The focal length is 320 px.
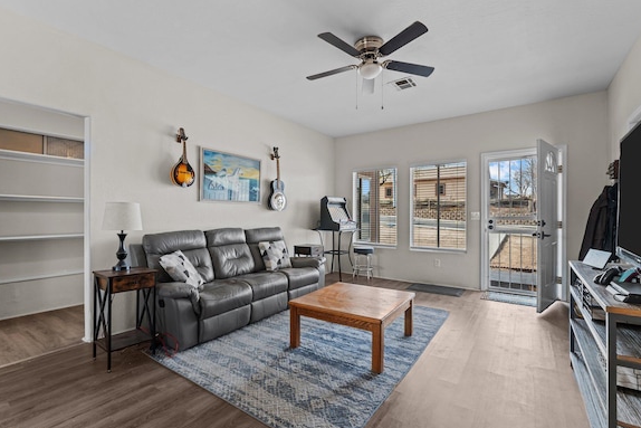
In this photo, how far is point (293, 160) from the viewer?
5415 millimetres

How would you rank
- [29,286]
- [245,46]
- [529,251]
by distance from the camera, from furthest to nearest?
[529,251] → [29,286] → [245,46]

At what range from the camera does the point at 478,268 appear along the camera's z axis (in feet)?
15.7

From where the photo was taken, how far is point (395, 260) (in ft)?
18.5

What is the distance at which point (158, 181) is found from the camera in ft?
11.7

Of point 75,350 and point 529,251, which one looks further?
point 529,251

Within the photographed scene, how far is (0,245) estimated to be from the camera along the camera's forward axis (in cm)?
360

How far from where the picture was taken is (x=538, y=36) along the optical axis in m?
2.75

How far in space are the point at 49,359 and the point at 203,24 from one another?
9.99 ft

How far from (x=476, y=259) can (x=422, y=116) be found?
2.41m

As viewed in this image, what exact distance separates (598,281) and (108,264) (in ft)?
12.8

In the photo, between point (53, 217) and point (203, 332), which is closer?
point (203, 332)

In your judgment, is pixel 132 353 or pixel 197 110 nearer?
pixel 132 353

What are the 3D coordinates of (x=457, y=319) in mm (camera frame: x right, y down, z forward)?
(1564, 1198, 3532)

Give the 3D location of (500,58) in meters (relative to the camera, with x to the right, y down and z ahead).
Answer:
(1.82, -1.56, 3.15)

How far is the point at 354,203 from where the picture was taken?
248 inches

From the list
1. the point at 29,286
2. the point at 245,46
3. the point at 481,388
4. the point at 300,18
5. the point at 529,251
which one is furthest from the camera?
the point at 529,251

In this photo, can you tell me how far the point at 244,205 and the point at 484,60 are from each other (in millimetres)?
3412

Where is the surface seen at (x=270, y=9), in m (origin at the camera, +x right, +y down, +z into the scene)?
(-0.38, -1.58, 2.47)

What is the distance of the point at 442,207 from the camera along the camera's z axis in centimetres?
526

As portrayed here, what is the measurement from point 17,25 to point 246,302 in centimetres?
299

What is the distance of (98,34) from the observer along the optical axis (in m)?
2.87

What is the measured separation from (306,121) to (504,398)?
15.1 ft
